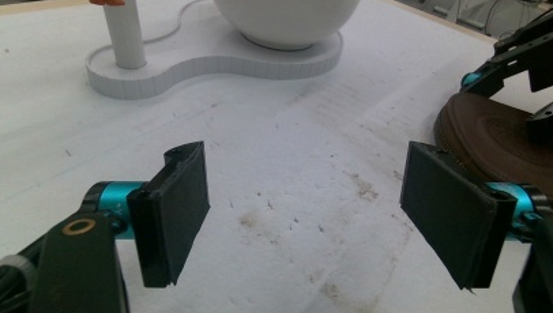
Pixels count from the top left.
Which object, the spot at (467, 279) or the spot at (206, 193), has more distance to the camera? The spot at (206, 193)
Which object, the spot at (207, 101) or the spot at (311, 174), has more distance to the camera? The spot at (207, 101)
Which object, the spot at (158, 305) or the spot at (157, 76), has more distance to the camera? The spot at (157, 76)
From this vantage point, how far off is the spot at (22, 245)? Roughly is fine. 13 centimetres
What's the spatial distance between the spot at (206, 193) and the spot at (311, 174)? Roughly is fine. 9 centimetres
